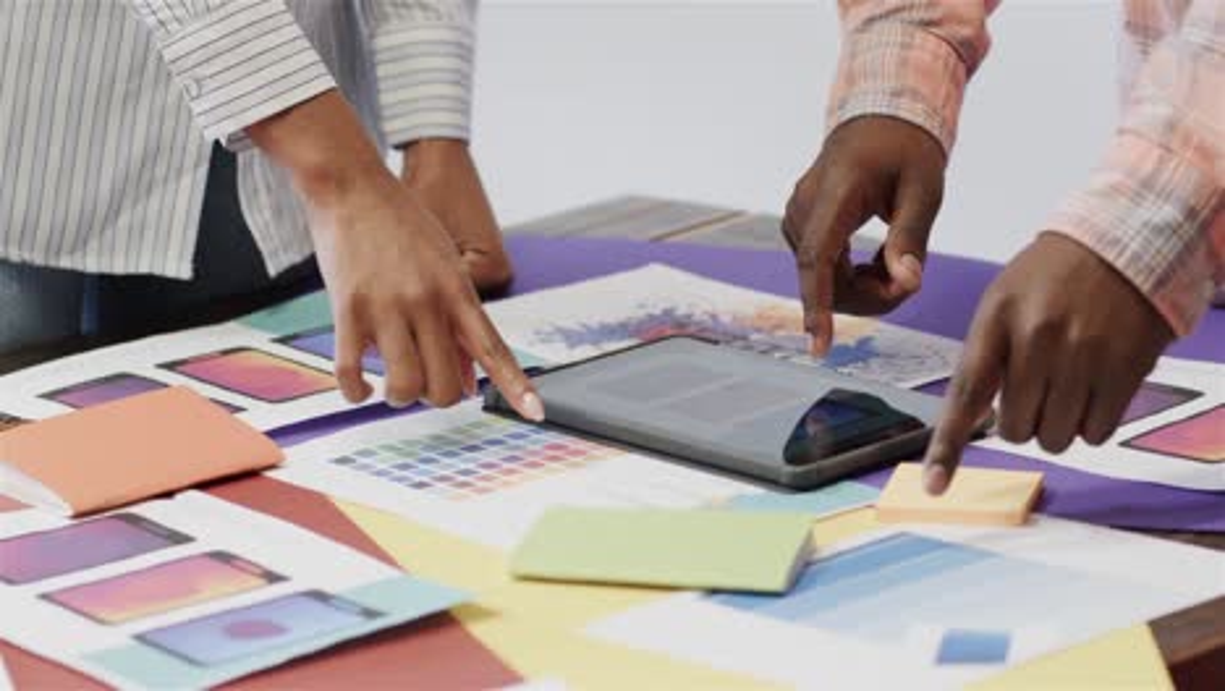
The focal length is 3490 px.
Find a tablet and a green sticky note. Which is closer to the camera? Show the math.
Tablet: at (734, 412), depth: about 179.9 cm
Green sticky note: at (666, 548), depth: about 161.1 cm
Depths: 161.1 < 179.9
Closer to the camera: green sticky note
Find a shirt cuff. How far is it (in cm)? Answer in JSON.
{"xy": [901, 79], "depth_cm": 199.4}
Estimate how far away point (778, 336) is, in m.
2.000
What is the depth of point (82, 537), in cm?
165.1
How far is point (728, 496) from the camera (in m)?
1.701
